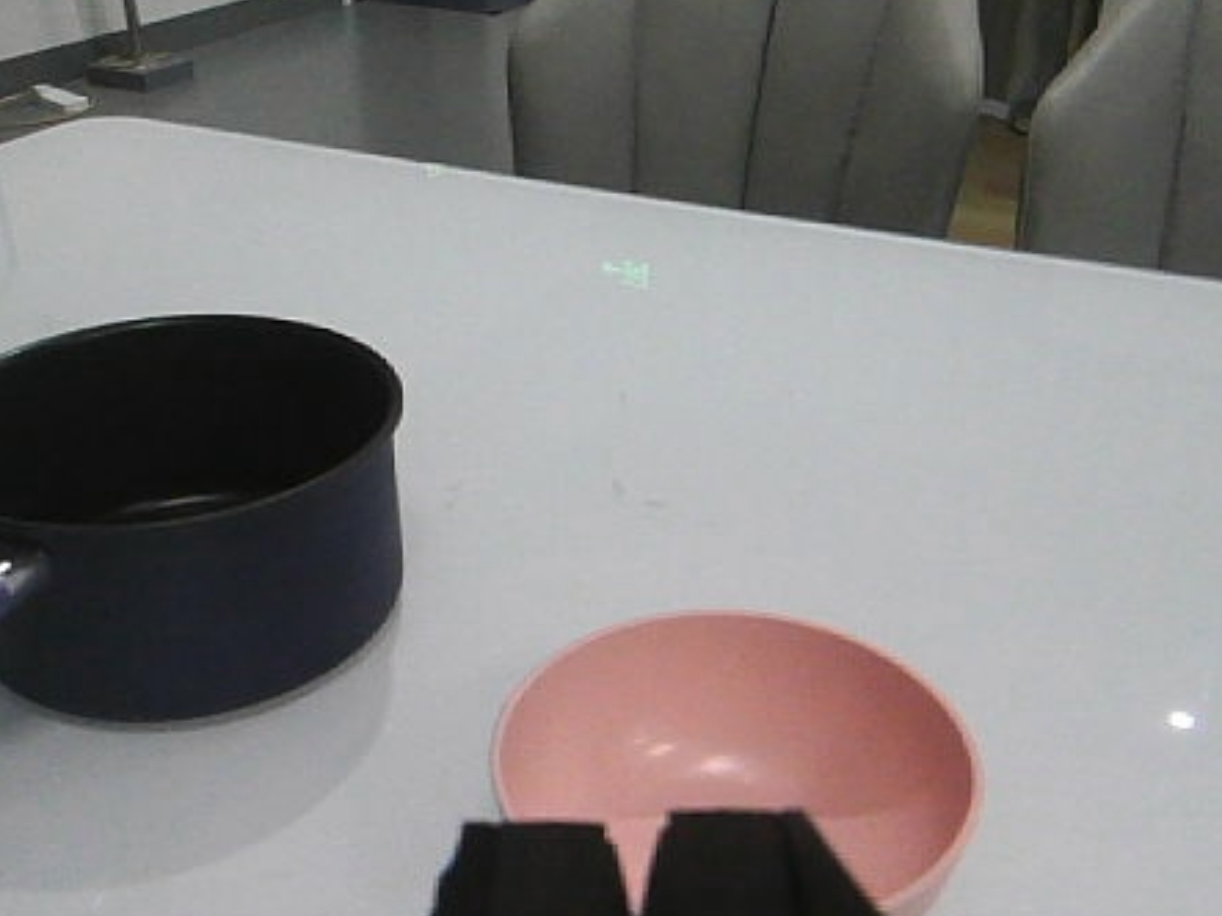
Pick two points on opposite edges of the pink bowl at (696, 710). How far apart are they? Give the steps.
Physical size ≈ 13.3 cm
Edges: (494, 742), (978, 782)
Size in the image = √((978 − 494)² + (782 − 742)²) = 486 px
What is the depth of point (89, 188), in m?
0.969
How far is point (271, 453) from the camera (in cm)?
58.5
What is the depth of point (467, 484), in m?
0.616
